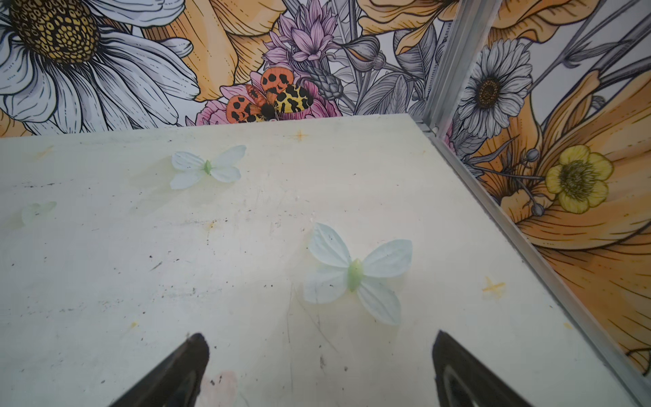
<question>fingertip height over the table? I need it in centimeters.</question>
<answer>8.9 cm.</answer>
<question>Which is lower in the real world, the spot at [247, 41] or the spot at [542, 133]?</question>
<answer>The spot at [542, 133].</answer>
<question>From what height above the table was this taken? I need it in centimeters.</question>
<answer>19.3 cm.</answer>
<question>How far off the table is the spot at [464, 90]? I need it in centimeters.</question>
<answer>4.1 cm.</answer>
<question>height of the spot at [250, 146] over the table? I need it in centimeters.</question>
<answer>0.0 cm.</answer>
